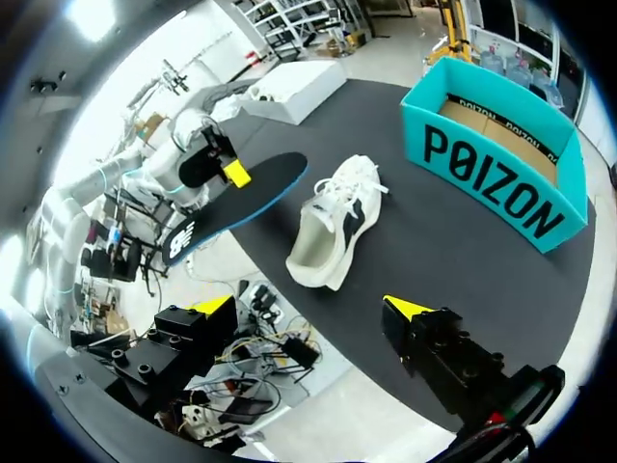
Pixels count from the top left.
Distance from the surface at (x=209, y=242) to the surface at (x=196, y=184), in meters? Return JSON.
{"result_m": 1.62}

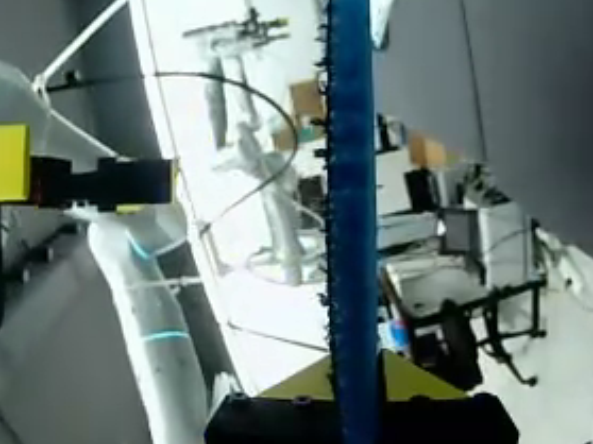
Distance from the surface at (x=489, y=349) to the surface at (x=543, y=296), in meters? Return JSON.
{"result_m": 0.62}

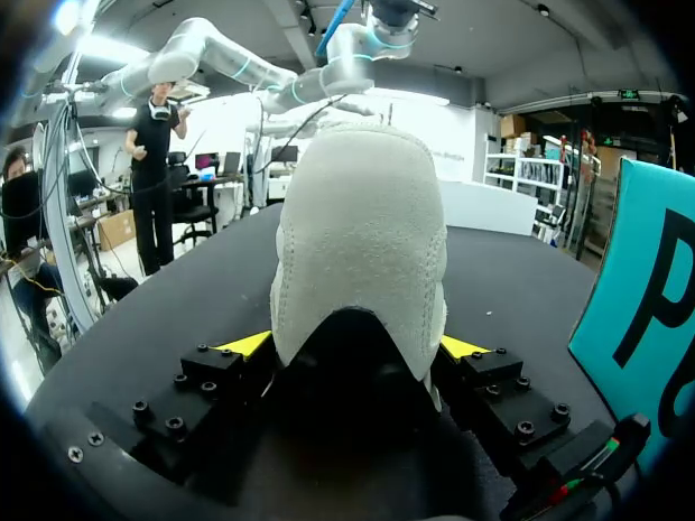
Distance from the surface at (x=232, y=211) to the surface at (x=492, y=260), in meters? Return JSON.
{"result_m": 2.56}

